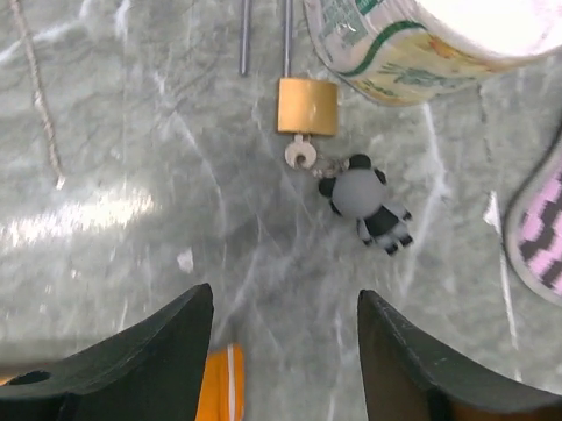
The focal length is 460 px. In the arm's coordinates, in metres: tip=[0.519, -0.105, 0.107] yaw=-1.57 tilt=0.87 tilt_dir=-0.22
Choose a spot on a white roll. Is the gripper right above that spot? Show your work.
White roll: at (412, 31)
Going straight down, the gripper lands at: (249, 271)
Gap right in the picture ≈ 0.046 m
Gap up in the picture ≈ 0.093 m
Picture right, in the arm's axes = (cos(yaw), sin(yaw)) = (cos(-1.57), sin(-1.57)) = (0.001, -1.000)
Picture up, in the arm's axes = (-sin(yaw), cos(yaw)) = (1.000, 0.001)
Move = gap right * picture right + gap up * picture up = 0.046 * (0.001, -1.000) + 0.093 * (1.000, 0.001) = (0.093, -0.046) m
Goal = tip + move = (0.519, -0.105) + (0.093, -0.046) = (0.612, -0.151) m
Length of the move = sqrt(0.093^2 + (-0.046)^2) = 0.104 m
Lined up (within 0.02 m)? 0.104 >= 0.02, so no
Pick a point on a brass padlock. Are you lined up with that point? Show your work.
Brass padlock: at (308, 101)
Going straight down, the gripper lands at: (249, 271)
Gap right in the picture ≈ 0.026 m
Gap up in the picture ≈ 0.085 m
Picture right, in the arm's axes = (cos(yaw), sin(yaw)) = (cos(-1.57), sin(-1.57)) = (0.001, -1.000)
Picture up, in the arm's axes = (-sin(yaw), cos(yaw)) = (1.000, 0.001)
Move = gap right * picture right + gap up * picture up = 0.026 * (0.001, -1.000) + 0.085 * (1.000, 0.001) = (0.085, -0.026) m
Goal = tip + move = (0.519, -0.105) + (0.085, -0.026) = (0.604, -0.131) m
Length of the move = sqrt(0.085^2 + (-0.026)^2) = 0.089 m
Lined up (within 0.02 m)? 0.089 >= 0.02, so no
